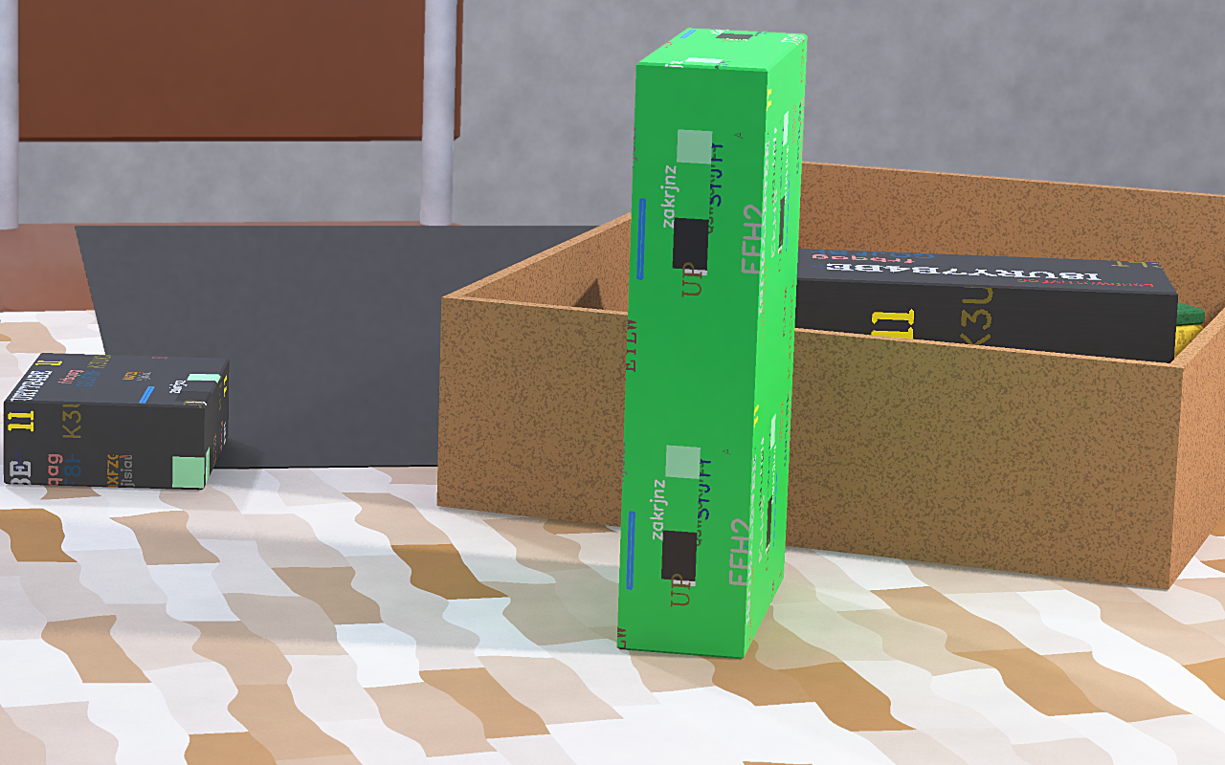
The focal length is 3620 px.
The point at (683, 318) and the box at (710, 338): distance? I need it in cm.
1
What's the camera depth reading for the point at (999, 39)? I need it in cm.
528
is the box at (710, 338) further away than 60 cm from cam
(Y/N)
Y
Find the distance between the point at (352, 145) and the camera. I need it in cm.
509
